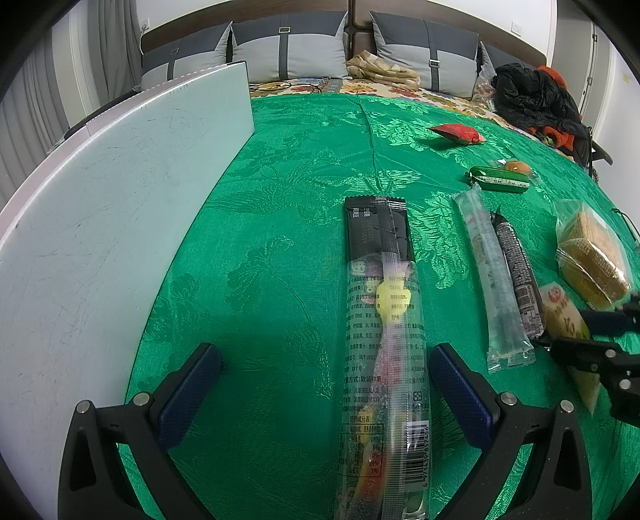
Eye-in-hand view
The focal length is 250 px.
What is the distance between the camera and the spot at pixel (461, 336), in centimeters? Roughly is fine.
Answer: 12cm
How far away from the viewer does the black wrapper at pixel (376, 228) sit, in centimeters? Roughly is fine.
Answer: 14cm
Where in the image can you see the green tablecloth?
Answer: (280, 224)
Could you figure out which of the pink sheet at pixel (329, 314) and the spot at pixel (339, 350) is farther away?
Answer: I'd need a view that shows the pink sheet, and this one doesn't.
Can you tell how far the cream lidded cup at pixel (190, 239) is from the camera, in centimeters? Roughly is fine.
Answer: There isn't a cream lidded cup in this view.
